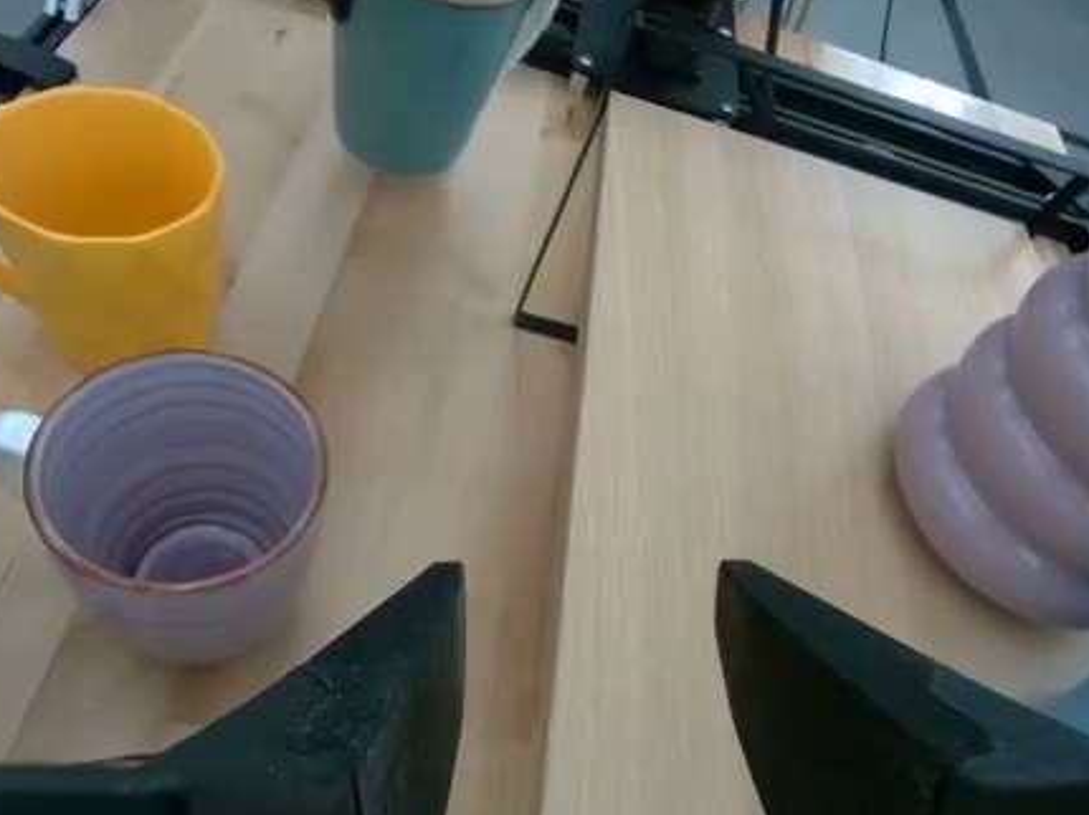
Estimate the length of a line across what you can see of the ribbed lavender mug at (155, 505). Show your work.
True size ~ 8.6 cm
Edges: (64, 573), (301, 399)
Size in the image = sqrt((301 - 64)**2 + (573 - 399)**2) = 294 px
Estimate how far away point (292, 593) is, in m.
0.292
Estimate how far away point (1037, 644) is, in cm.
23.5
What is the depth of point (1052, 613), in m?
0.223
